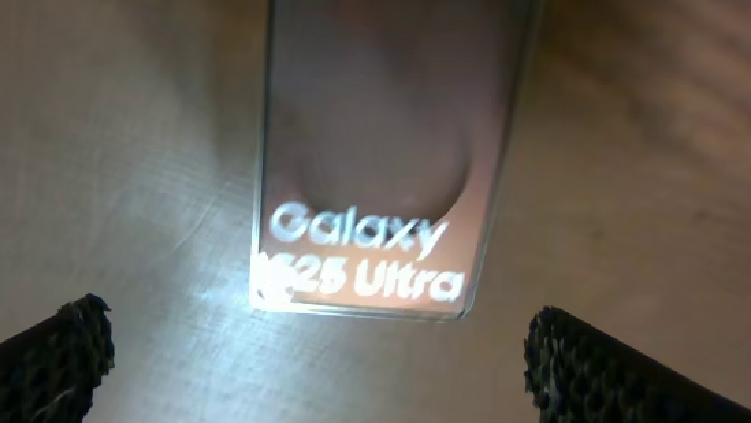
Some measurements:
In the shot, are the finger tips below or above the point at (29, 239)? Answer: below
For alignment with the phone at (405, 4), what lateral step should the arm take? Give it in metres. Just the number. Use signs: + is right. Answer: 0.025
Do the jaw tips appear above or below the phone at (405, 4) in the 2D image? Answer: below
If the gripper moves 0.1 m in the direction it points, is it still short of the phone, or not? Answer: no
